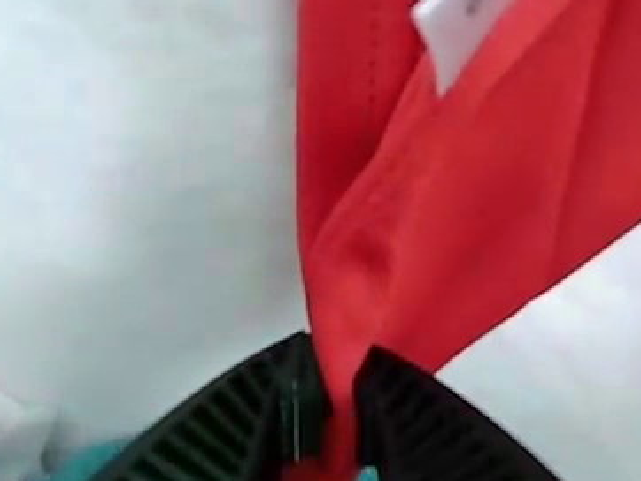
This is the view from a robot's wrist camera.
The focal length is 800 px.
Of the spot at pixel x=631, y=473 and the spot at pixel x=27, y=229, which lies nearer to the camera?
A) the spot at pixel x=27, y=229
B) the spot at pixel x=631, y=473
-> A
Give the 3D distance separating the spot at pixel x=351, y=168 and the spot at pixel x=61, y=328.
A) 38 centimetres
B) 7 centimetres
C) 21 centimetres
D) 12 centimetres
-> B
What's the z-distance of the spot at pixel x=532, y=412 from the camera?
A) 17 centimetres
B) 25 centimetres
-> A
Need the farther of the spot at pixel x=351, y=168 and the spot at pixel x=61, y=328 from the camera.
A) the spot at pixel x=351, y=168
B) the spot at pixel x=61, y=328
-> B
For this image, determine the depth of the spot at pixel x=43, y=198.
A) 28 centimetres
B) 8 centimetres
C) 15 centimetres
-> C
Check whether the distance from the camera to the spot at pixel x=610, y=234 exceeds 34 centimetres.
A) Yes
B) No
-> B
